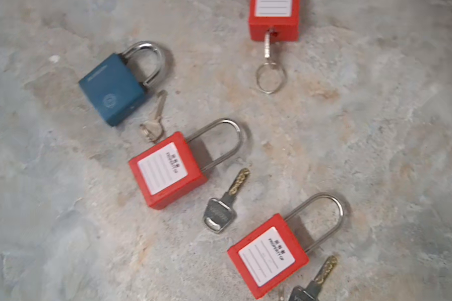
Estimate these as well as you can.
Wedging a spacer between the key at (218, 214) and the blue padlock at (114, 92), should it be placed just left or right of the blue padlock at (114, 92) in the image?
Right.
To put a marker next to the key at (218, 214) on the side nearest the blue padlock at (114, 92), should it go on the right or left of the key at (218, 214) in the photo?
Left.
If you index the photo as a matrix with rows counted from the top, does the blue padlock at (114, 92) sit in an earlier row than the red padlock at (269, 255)?
Yes.
